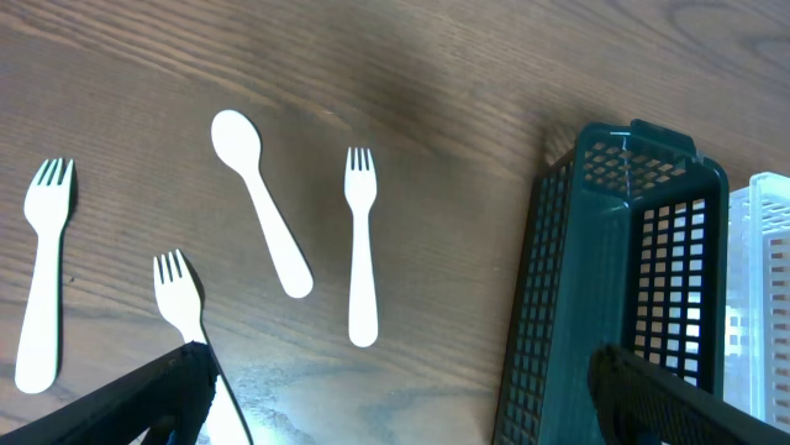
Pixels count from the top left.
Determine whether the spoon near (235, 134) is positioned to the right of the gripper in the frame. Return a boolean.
false
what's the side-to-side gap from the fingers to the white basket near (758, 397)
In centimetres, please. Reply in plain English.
Maybe 29.1 cm right.
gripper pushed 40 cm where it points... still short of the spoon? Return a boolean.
false
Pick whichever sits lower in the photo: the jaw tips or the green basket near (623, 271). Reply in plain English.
The jaw tips are lower in the photo.
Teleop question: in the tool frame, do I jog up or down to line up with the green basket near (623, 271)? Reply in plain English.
Move down.
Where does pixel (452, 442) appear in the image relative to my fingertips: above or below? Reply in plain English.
Pixel (452, 442) appears below the fingertips in the image.
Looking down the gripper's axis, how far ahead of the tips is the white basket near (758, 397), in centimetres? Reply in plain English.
It's 15.7 cm.
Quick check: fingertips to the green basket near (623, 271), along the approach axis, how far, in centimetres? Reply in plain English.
23.5 cm along the approach axis.
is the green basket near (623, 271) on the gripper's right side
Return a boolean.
true
